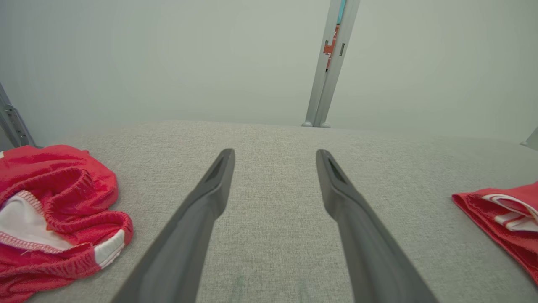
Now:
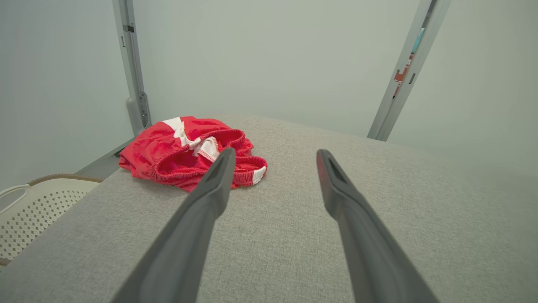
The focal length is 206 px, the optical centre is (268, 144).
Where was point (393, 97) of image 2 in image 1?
[326, 71]
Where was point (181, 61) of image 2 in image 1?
[53, 56]
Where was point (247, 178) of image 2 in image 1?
[84, 265]
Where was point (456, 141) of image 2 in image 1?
[391, 110]
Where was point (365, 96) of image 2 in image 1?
[296, 74]
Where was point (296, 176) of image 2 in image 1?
hidden
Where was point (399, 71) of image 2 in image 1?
[327, 43]
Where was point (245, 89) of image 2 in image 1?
[151, 82]
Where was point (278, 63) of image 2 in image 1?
[185, 44]
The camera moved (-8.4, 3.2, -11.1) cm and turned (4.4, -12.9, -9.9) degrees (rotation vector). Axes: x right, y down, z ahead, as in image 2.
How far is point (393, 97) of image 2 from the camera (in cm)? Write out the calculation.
Match in image 1: (326, 71)
Lens distortion: small
Corrected for the turn = (326, 71) rotated by (-4.4, 12.9, 9.9) degrees = (390, 98)
Disparity in x = 390 - 393 = -3 px, too small to triangulate
Estimated depth ≈ 70.3 cm
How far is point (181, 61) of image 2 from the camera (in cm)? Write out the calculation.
Match in image 1: (53, 56)
Lens distortion: too large to triangulate
Estimated depth ≈ 80.0 cm
